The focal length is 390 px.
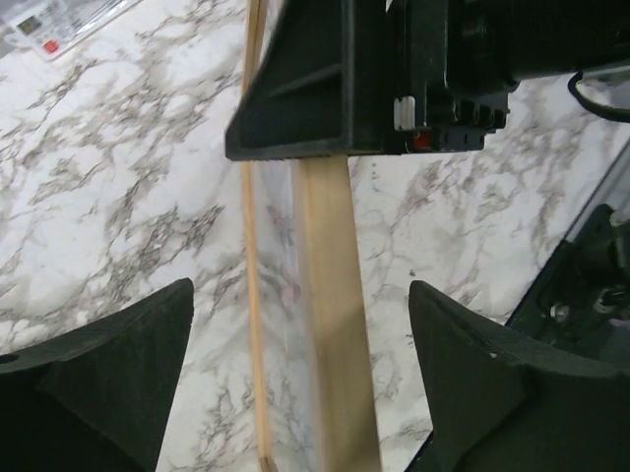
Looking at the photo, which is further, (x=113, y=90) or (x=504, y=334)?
(x=113, y=90)

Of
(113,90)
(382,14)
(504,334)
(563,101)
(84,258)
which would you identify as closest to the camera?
(504,334)

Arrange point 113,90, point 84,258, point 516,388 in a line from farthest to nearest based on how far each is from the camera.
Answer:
point 113,90 > point 84,258 > point 516,388

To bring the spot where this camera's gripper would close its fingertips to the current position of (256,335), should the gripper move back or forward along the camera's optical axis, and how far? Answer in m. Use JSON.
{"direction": "forward", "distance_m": 0.309}

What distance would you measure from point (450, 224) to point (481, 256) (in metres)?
0.06

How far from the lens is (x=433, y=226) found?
525 mm

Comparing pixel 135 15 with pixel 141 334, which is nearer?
pixel 141 334

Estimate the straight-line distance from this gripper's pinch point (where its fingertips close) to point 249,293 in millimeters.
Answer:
329

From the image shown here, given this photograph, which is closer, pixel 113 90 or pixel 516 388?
pixel 516 388

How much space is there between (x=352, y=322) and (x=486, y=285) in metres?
0.43

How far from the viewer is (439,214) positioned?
20.88 inches

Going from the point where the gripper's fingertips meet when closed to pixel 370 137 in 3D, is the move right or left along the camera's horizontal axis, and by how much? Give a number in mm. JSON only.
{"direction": "right", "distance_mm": 23}

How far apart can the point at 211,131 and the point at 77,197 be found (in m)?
0.18

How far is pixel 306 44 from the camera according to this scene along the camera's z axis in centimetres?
13.3

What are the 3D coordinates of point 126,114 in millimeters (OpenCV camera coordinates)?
(-243, -160, 485)

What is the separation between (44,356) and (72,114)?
50.1 cm

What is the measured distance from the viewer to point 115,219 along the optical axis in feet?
1.50

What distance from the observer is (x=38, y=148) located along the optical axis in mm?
459

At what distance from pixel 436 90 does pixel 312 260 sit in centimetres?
7.3

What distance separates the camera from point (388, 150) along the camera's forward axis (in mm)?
128

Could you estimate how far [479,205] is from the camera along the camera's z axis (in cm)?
54.4

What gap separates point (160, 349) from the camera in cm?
11.7

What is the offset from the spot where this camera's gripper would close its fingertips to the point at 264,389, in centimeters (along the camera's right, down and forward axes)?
(-5.6, 15.4, 29.7)

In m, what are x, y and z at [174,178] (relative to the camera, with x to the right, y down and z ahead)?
(-0.179, -0.078, 0.479)

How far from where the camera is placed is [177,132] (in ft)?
1.61

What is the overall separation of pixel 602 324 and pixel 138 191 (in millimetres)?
647

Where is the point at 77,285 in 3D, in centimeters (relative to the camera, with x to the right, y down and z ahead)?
(-27.5, 5.1, 43.6)
